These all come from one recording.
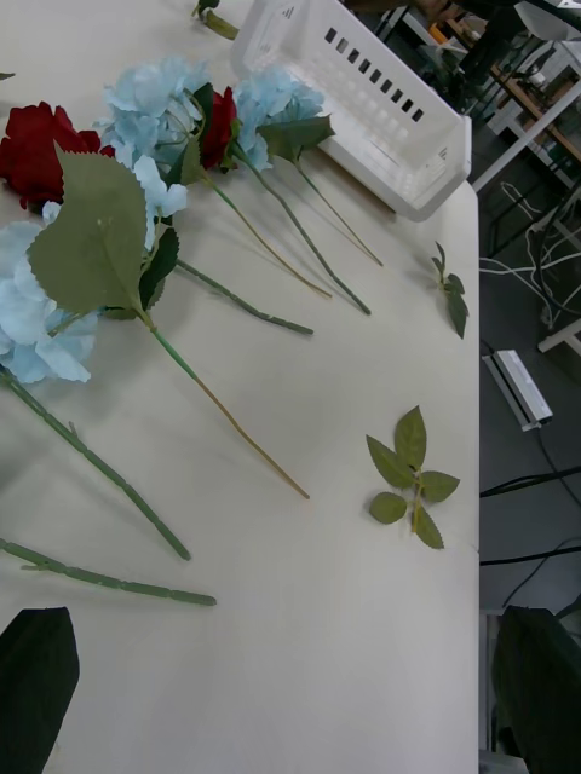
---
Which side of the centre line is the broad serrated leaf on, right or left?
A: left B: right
B
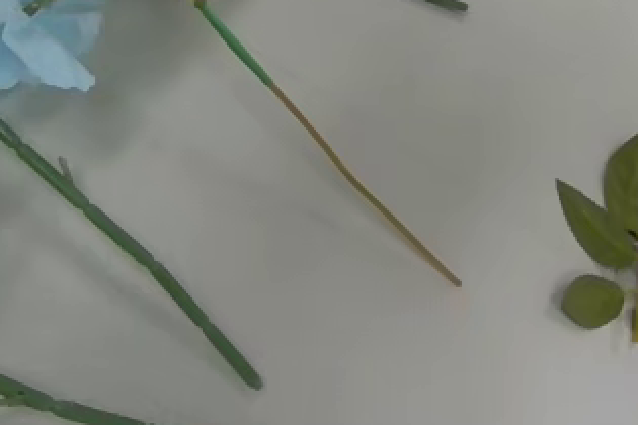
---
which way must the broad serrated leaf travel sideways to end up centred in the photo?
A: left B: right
A
